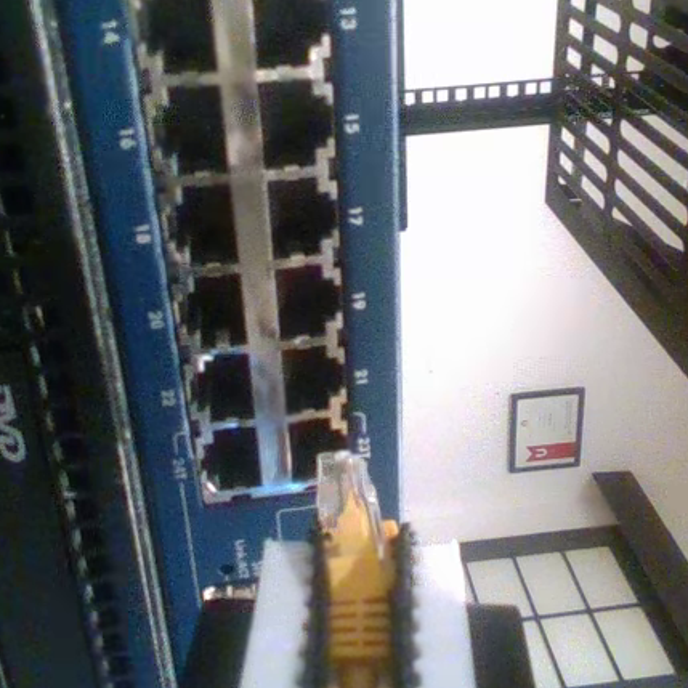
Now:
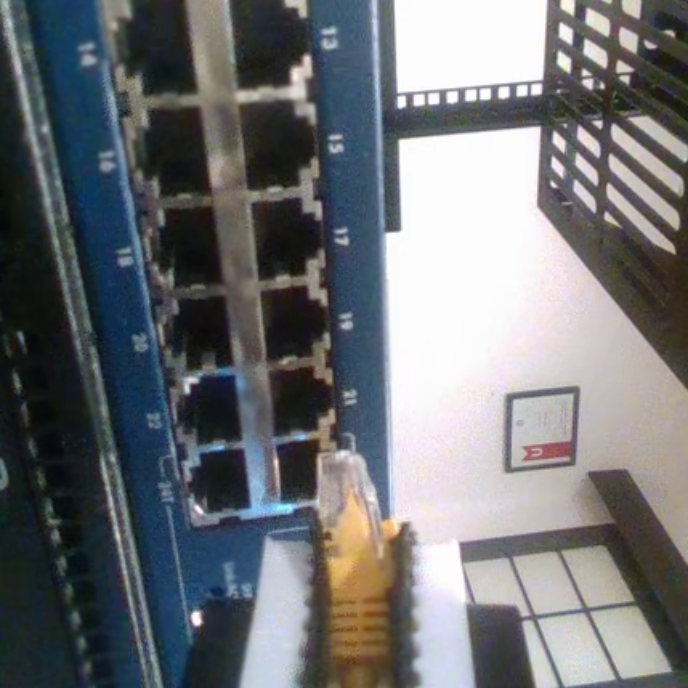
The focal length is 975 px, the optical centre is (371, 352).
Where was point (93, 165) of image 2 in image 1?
[114, 143]
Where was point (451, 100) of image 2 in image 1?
[460, 97]
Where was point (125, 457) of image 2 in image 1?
[140, 433]
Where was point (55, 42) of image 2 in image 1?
[79, 20]
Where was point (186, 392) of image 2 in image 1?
[200, 369]
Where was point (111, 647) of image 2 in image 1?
[123, 621]
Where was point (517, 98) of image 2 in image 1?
[526, 96]
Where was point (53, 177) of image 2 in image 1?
[75, 153]
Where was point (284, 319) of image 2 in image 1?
[298, 299]
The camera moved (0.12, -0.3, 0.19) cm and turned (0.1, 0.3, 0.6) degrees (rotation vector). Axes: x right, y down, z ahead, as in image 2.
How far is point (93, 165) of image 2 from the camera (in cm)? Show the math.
Match in image 1: (114, 143)
Lens distortion: small
With the camera's turn undone = (114, 143) rotated by (-0.1, -0.3, -0.6) degrees = (106, 147)
Parallax in y = 147 - 165 = -18 px
Pixels from centre = 147 - 352 = -205 px
Depth = (focal length * move down - pixels from centre * move ahead) / parallax = (975 * (-0.3) - (-205) * 0.19) / (-18) = (-292.5 - (-38.95)) / (-18) = -253.55 / (-18) = 14.1 cm
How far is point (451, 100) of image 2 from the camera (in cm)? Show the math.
Match in image 1: (460, 97)
Lens distortion: small
With the camera's turn undone = (460, 97) rotated by (-0.1, -0.3, -0.6) degrees = (452, 98)
Parallax in y = 98 - 100 = -2 px, too small to triangulate
Depth ≈ 95.6 cm
